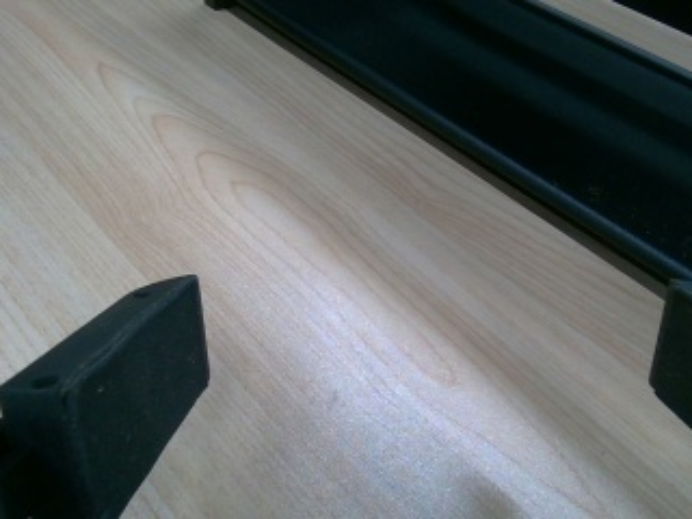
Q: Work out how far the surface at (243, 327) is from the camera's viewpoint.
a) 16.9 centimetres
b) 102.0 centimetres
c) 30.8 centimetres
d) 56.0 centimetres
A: a
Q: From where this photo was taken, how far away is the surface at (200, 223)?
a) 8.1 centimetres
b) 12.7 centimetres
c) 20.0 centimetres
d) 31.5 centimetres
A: c
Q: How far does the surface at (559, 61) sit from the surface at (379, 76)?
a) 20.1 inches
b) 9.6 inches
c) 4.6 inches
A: c
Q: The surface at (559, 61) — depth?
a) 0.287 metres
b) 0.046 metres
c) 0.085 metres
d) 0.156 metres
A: a
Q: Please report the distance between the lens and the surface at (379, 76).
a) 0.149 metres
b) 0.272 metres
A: b
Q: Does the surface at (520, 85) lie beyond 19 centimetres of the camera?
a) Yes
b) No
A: a
